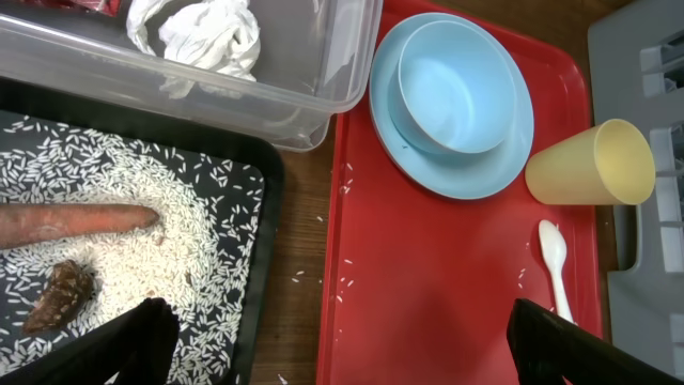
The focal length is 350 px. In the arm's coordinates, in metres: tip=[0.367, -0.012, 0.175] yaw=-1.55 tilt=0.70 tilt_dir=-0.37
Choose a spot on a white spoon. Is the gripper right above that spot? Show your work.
White spoon: pixel (554, 247)
Where the gripper would land: (270, 280)
Offset right in the picture: about 0.290 m
Offset up in the picture: about 0.029 m
Picture right, in the arm's axes = (cos(yaw), sin(yaw)) = (cos(-1.55), sin(-1.55)) = (0.021, -1.000)
Picture up, in the arm's axes = (-sin(yaw), cos(yaw)) = (1.000, 0.021)
Move = offset right * picture right + offset up * picture up = 0.290 * (0.021, -1.000) + 0.029 * (1.000, 0.021) = (0.035, -0.289) m
Target = tip + move = (0.367, -0.012) + (0.035, -0.289) = (0.402, -0.301) m
Length of the move = sqrt(0.035^2 + (-0.289)^2) = 0.291 m
Lined up (within 0.02 m)? 0.291 >= 0.02, so no
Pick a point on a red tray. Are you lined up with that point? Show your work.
Red tray: pixel (438, 251)
Where the gripper would land: (270, 280)
Offset right in the picture: about 0.155 m
Offset up in the picture: about 0.023 m
Picture right, in the arm's axes = (cos(yaw), sin(yaw)) = (cos(-1.55), sin(-1.55)) = (0.021, -1.000)
Picture up, in the arm's axes = (-sin(yaw), cos(yaw)) = (1.000, 0.021)
Move = offset right * picture right + offset up * picture up = 0.155 * (0.021, -1.000) + 0.023 * (1.000, 0.021) = (0.026, -0.155) m
Target = tip + move = (0.367, -0.012) + (0.026, -0.155) = (0.393, -0.167) m
Length of the move = sqrt(0.026^2 + (-0.155)^2) = 0.157 m
Lined up (within 0.02 m)? 0.157 >= 0.02, so no
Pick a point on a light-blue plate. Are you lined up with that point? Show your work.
Light-blue plate: pixel (468, 175)
Where the gripper would land: (270, 280)
Offset right in the picture: about 0.188 m
Offset up in the picture: about 0.097 m
Picture right, in the arm's axes = (cos(yaw), sin(yaw)) = (cos(-1.55), sin(-1.55)) = (0.021, -1.000)
Picture up, in the arm's axes = (-sin(yaw), cos(yaw)) = (1.000, 0.021)
Move = offset right * picture right + offset up * picture up = 0.188 * (0.021, -1.000) + 0.097 * (1.000, 0.021) = (0.101, -0.186) m
Target = tip + move = (0.367, -0.012) + (0.101, -0.186) = (0.468, -0.198) m
Length of the move = sqrt(0.101^2 + (-0.186)^2) = 0.212 m
Lined up (within 0.02 m)? 0.212 >= 0.02, so no
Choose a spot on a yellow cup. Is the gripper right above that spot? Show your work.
Yellow cup: pixel (594, 170)
Where the gripper would land: (270, 280)
Offset right in the picture: about 0.256 m
Offset up in the picture: about 0.090 m
Picture right, in the arm's axes = (cos(yaw), sin(yaw)) = (cos(-1.55), sin(-1.55)) = (0.021, -1.000)
Picture up, in the arm's axes = (-sin(yaw), cos(yaw)) = (1.000, 0.021)
Move = offset right * picture right + offset up * picture up = 0.256 * (0.021, -1.000) + 0.090 * (1.000, 0.021) = (0.095, -0.254) m
Target = tip + move = (0.367, -0.012) + (0.095, -0.254) = (0.462, -0.266) m
Length of the move = sqrt(0.095^2 + (-0.254)^2) = 0.271 m
Lined up (within 0.02 m)? 0.271 >= 0.02, so no
